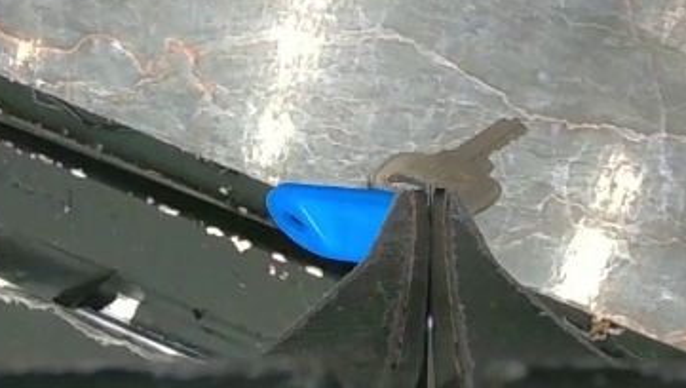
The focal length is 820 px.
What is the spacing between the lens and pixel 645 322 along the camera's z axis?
29.8 centimetres

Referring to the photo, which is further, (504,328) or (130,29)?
(130,29)

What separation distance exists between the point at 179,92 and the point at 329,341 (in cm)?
25.3

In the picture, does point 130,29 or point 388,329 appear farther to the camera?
point 130,29

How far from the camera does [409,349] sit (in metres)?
0.082

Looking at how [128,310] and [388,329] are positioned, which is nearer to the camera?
[388,329]

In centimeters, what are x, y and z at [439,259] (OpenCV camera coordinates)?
(1.3, 0.9, 11.0)

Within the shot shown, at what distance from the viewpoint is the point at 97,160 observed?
0.353 m

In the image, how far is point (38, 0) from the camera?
13.01 inches

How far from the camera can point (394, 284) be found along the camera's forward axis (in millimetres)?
101

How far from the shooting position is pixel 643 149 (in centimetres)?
27.5

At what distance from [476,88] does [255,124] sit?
0.286 feet

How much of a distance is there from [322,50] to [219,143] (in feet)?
0.192

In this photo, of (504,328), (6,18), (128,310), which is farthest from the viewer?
(128,310)

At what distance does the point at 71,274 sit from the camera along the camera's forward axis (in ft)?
1.209

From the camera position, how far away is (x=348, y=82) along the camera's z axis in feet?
0.989

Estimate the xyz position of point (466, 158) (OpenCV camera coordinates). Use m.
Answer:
(0.046, -0.013, 0.297)

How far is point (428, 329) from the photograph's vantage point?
9.1 centimetres

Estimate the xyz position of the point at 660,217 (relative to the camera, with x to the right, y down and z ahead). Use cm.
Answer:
(11.3, 0.9, 28.2)

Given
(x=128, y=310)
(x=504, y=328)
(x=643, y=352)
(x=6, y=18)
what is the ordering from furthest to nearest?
(x=128, y=310) → (x=6, y=18) → (x=643, y=352) → (x=504, y=328)

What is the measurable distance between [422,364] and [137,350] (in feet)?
0.996

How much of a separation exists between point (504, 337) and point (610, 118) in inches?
8.29

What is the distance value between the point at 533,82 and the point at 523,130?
1.8cm
